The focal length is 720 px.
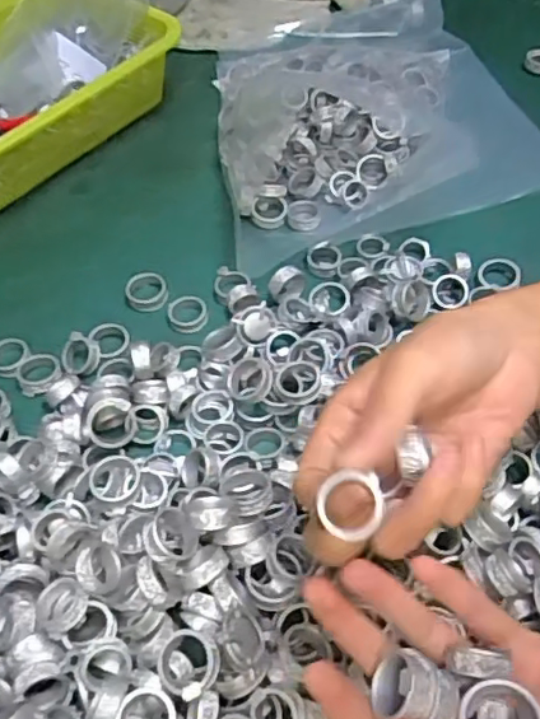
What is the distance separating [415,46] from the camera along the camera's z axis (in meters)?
0.66

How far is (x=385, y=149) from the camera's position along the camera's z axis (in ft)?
1.83

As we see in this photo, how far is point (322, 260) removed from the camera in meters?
0.52

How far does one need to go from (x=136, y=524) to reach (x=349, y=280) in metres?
0.21

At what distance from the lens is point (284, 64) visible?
2.028ft

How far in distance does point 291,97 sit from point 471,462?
1.366 ft

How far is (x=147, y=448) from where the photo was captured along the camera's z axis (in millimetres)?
429

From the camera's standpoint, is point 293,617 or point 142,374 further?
point 142,374

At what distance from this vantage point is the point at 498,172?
1.801ft

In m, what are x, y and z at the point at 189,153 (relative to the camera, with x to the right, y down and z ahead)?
(-0.070, -0.180, 0.618)

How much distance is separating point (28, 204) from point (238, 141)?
176 millimetres

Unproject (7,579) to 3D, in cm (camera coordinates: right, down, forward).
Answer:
(-12.8, 10.7, 36.0)

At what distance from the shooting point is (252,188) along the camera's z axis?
0.54 m

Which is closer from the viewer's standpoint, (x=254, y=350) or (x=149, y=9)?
(x=254, y=350)

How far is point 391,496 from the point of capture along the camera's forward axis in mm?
283

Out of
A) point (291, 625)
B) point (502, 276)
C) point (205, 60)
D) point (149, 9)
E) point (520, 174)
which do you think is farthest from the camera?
point (205, 60)

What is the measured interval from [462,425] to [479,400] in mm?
12

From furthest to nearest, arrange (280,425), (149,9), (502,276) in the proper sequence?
(149,9) > (502,276) > (280,425)

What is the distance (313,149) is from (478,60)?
0.689 ft

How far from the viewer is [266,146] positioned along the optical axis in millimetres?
562

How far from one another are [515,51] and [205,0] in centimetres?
32.8

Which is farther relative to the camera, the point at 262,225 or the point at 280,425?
the point at 262,225

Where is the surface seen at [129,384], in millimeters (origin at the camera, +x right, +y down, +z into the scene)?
(-85, 15, 439)
